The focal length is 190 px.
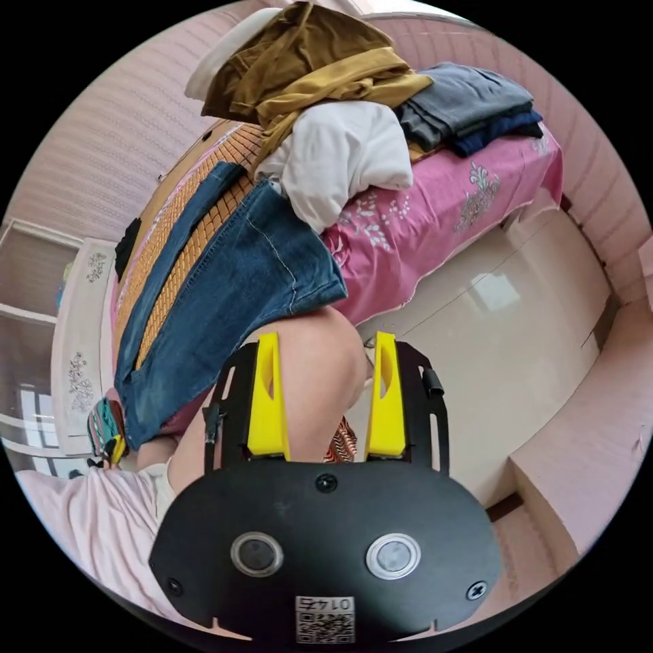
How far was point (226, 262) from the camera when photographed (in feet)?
0.903

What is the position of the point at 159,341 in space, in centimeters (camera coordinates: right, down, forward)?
(-41.4, 1.9, 36.1)

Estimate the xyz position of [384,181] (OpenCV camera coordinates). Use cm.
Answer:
(6.7, -17.8, 17.8)

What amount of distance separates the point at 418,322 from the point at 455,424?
0.415 meters

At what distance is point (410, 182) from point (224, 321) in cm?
33.0

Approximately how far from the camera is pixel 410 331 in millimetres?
673

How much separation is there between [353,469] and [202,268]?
38.1cm

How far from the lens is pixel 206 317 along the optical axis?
0.294 metres

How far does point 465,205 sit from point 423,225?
98 millimetres

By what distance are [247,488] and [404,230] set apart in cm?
28.4

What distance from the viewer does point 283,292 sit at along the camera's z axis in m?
0.228

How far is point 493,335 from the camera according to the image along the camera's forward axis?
1.817ft

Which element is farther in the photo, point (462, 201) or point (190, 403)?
point (190, 403)

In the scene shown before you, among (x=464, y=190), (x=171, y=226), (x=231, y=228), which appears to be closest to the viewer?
(x=464, y=190)

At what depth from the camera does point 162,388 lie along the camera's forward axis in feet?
1.174

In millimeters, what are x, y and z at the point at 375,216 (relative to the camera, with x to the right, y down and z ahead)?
(61, -150, 215)

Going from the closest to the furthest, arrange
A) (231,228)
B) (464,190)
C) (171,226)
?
(464,190) → (231,228) → (171,226)

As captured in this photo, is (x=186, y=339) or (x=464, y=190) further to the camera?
(x=186, y=339)

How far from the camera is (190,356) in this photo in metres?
0.318

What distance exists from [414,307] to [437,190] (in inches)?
20.59

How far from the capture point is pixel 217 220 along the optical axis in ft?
1.097

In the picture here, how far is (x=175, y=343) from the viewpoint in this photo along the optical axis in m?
0.331
